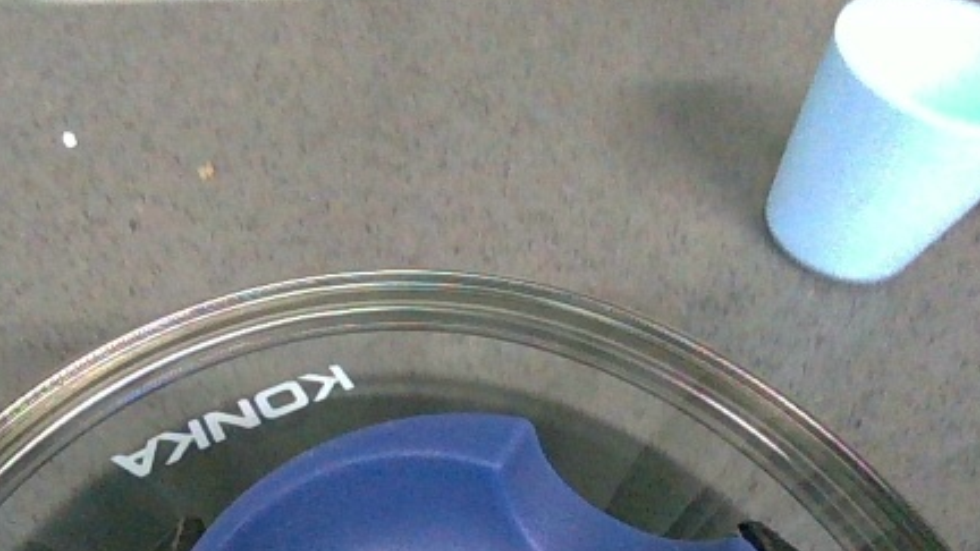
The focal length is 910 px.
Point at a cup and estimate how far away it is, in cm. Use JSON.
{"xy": [906, 168], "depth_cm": 29.1}
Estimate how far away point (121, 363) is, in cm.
14.5
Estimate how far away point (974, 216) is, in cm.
37.1
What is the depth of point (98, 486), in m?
0.139
